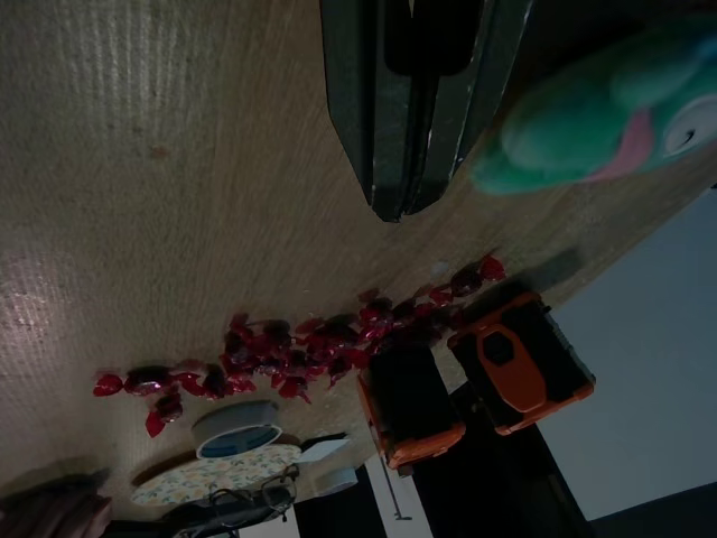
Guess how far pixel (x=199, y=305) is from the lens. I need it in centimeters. It's 23.8 cm away.
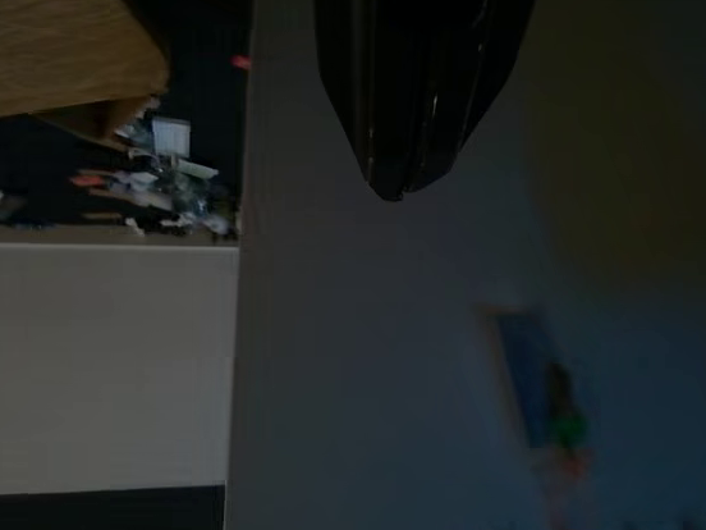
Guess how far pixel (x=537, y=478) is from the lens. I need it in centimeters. It's 28.3 cm away.
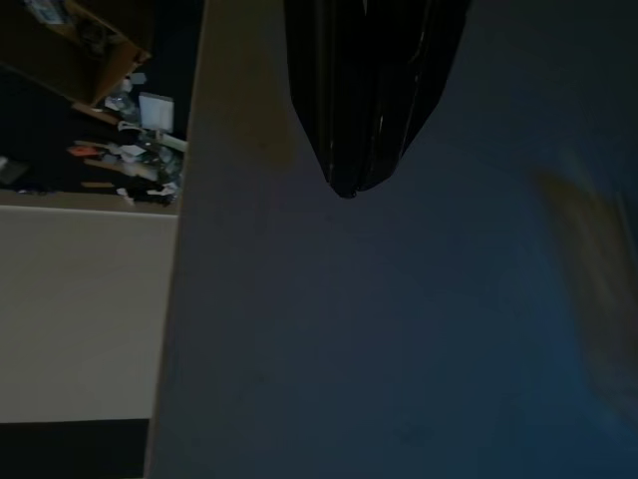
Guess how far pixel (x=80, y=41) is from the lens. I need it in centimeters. It's 96.6 cm away.
